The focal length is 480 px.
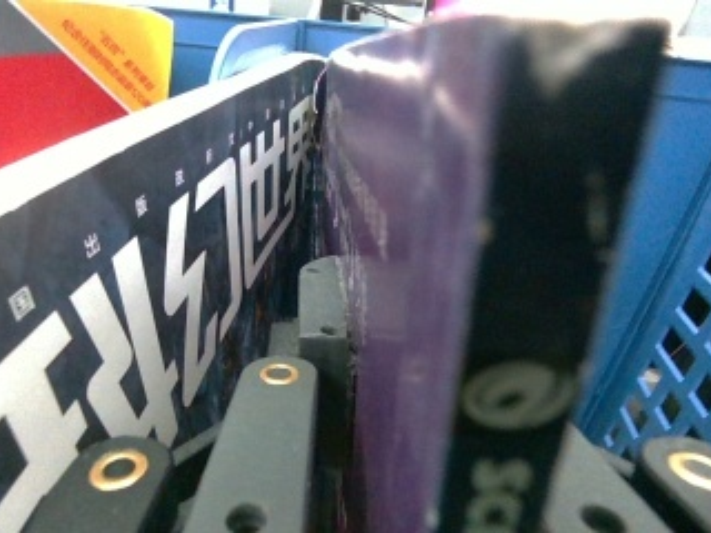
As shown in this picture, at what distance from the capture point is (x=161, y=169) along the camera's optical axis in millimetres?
69

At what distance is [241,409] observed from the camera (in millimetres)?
71

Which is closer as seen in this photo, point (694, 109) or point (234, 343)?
point (234, 343)

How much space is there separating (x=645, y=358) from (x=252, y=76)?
196 millimetres

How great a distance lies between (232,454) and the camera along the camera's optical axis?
0.063 meters

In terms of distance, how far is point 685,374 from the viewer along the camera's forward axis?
0.195 metres

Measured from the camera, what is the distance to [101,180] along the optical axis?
2.17 inches

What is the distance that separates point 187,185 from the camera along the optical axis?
85 millimetres

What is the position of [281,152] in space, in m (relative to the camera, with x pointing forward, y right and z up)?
(0.149, -0.023, 0.036)

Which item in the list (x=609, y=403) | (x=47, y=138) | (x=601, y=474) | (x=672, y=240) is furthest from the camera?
(x=609, y=403)

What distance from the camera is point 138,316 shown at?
7.1 centimetres

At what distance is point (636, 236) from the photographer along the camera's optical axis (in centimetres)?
20.7

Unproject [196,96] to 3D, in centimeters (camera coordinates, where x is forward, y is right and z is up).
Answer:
(9.7, -3.3, 3.5)

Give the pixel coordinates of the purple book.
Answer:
(403,223)

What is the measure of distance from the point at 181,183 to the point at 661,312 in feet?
0.669

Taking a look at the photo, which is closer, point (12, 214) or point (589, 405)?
point (12, 214)

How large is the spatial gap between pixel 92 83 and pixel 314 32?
0.271ft

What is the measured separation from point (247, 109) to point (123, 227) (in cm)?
5.8
